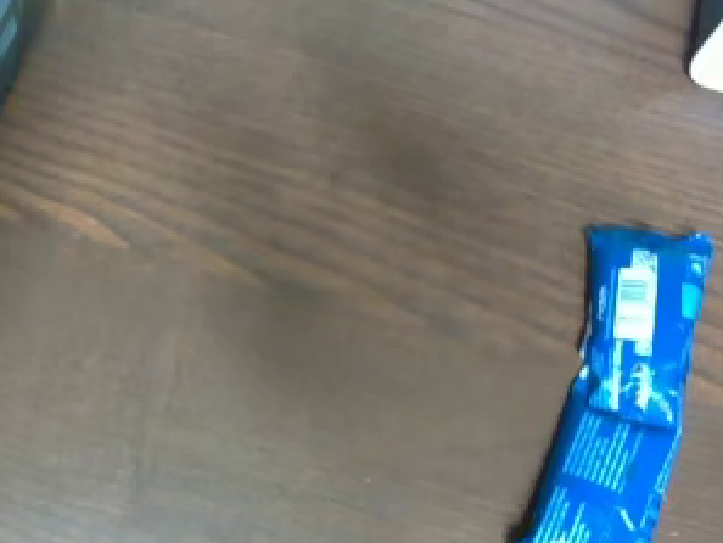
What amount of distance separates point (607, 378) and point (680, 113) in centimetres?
17.3

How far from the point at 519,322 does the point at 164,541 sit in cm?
21.4

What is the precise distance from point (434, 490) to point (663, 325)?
0.139m

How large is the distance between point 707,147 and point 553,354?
156mm

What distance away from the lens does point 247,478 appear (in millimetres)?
381

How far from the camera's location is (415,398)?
1.345 ft

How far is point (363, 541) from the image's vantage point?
38.2 cm

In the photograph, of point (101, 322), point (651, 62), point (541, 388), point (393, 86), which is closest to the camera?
point (101, 322)

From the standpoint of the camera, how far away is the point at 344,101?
45.8cm

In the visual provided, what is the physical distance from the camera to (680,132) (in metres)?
0.487

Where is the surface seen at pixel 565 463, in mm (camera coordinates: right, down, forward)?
(94, 91, 390)

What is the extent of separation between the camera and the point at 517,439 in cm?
41.2

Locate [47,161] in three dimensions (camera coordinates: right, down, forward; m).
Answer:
(-0.172, -0.061, 0.415)

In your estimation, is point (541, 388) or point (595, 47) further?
point (595, 47)

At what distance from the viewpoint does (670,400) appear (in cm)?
40.7

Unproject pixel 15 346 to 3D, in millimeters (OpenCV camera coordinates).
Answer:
(-177, 38, 380)

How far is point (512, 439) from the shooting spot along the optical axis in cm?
41.2

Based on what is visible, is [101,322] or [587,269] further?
[587,269]

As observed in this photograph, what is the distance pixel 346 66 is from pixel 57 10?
171 millimetres

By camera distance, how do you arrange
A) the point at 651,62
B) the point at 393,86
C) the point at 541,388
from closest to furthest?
the point at 541,388 < the point at 393,86 < the point at 651,62

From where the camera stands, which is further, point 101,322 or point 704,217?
point 704,217

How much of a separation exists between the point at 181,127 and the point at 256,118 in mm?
43

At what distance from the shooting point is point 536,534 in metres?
0.381
